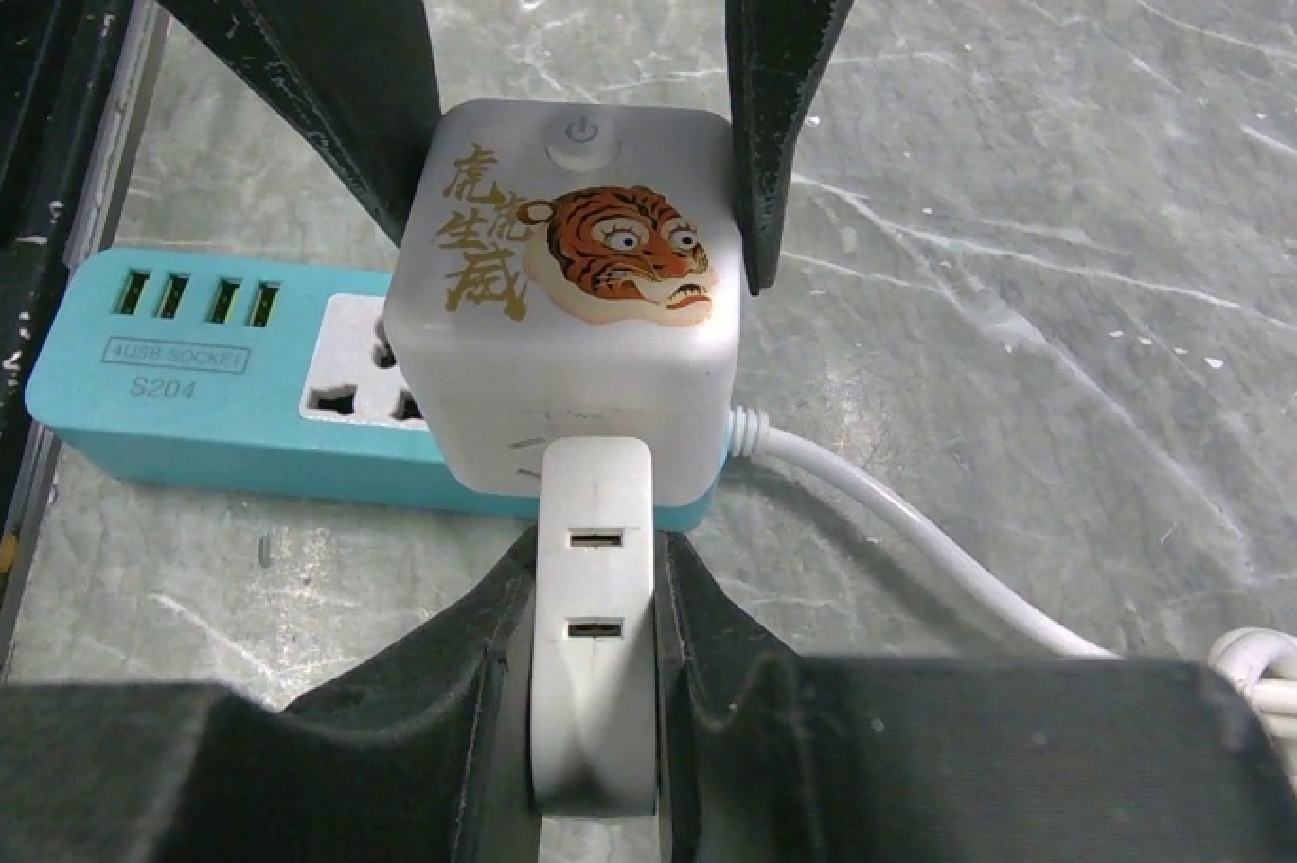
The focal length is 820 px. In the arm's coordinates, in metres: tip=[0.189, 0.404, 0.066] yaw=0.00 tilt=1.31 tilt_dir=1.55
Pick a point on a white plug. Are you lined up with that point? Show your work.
White plug: pixel (589, 725)
Spot straight below the gripper: (610, 551)
Offset right in the image ≈ -0.003 m
Offset up in the image ≈ -0.034 m
Image right, in the arm's axes = (cos(yaw), sin(yaw)) = (cos(0.00), sin(0.00)) = (1.000, 0.000)
Image up, in the arm's axes = (-sin(yaw), cos(yaw)) = (0.000, 1.000)
Move = offset right · image right + offset up · image up = -0.003 · (1.000, 0.000) + (-0.034) · (0.000, 1.000) = (-0.003, -0.034) m
Target = tip + move = (0.189, 0.404) + (-0.003, -0.034) = (0.186, 0.370) m
Length of the move = √((-0.003)² + (-0.034)²) = 0.034 m
Lined up (within 0.02 m)? 0.034 ≥ 0.02, so no
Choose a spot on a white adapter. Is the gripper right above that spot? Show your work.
White adapter: pixel (568, 273)
Spot straight below the gripper: (610, 551)
Offset right in the image ≈ -0.008 m
Offset up in the image ≈ 0.033 m
Image right, in the arm's axes = (cos(yaw), sin(yaw)) = (cos(0.00), sin(0.00)) = (1.000, 0.000)
Image up, in the arm's axes = (-sin(yaw), cos(yaw)) = (0.000, 1.000)
Move = offset right · image right + offset up · image up = -0.008 · (1.000, 0.000) + 0.033 · (0.000, 1.000) = (-0.008, 0.033) m
Target = tip + move = (0.189, 0.404) + (-0.008, 0.033) = (0.181, 0.437) m
Length of the move = √((-0.008)² + 0.033²) = 0.034 m
Lined up (within 0.02 m)? 0.034 ≥ 0.02, so no
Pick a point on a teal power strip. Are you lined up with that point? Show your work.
Teal power strip: pixel (173, 375)
Spot straight below the gripper: (610, 551)
Offset right in the image ≈ -0.099 m
Offset up in the image ≈ 0.047 m
Image right, in the arm's axes = (cos(yaw), sin(yaw)) = (cos(0.00), sin(0.00)) = (1.000, 0.000)
Image up, in the arm's axes = (-sin(yaw), cos(yaw)) = (0.000, 1.000)
Move = offset right · image right + offset up · image up = -0.099 · (1.000, 0.000) + 0.047 · (0.000, 1.000) = (-0.099, 0.047) m
Target = tip + move = (0.189, 0.404) + (-0.099, 0.047) = (0.090, 0.451) m
Length of the move = √((-0.099)² + 0.047²) = 0.110 m
Lined up (within 0.02 m)? 0.110 ≥ 0.02, so no
